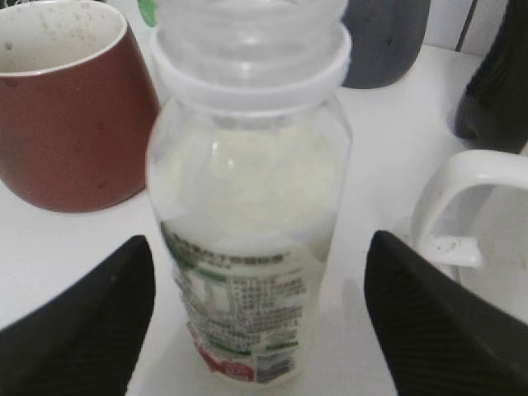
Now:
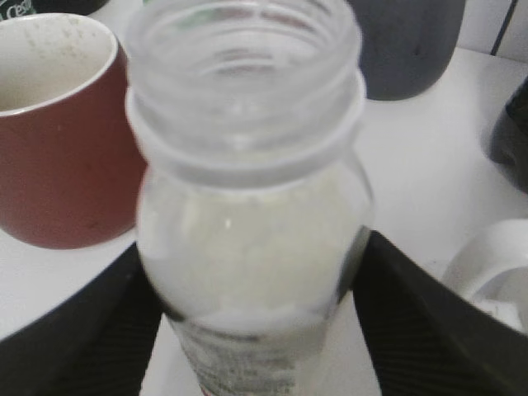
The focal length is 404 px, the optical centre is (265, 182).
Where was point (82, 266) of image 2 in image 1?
[90, 227]
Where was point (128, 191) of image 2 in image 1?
[134, 156]
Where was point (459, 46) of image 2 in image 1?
[426, 43]
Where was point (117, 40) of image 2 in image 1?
[126, 20]
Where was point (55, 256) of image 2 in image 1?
[64, 220]
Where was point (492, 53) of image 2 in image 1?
[457, 49]
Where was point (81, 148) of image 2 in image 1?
[96, 109]
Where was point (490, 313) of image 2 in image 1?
[455, 244]
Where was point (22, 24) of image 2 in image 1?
[38, 7]
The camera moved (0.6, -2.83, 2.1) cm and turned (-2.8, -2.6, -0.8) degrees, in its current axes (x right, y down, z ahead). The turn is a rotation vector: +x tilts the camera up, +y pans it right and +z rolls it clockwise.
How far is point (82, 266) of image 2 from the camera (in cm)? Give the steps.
Same point in image 1: (90, 227)
Lens distortion: small
With the camera's turn undone = (90, 227) rotated by (2.8, 2.6, 0.8) degrees = (112, 204)
Shift in y = 204 − 266 = -62 px
Pixels from centre = 204 − 182 = 22 px
Depth = (focal length × move down − pixels from centre × move ahead) / shift = (404 × (-2.83) − 22 × 2.1) / (-62) = (-1143.32 − 46.2) / (-62) = -1189.52 / (-62) = 19.2 cm
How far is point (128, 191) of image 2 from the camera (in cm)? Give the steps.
Same point in image 1: (134, 156)
Lens distortion: small
With the camera's turn undone = (134, 156) rotated by (2.8, 2.6, 0.8) degrees = (154, 135)
Shift in y = 135 − 191 = -56 px
Pixels from centre = 135 − 182 = -47 px
Depth = (focal length × move down − pixels from centre × move ahead) / shift = (404 × (-2.83) − (-47) × 2.1) / (-56) = (-1143.32 − (-98.7)) / (-56) = -1044.62 / (-56) = 18.7 cm
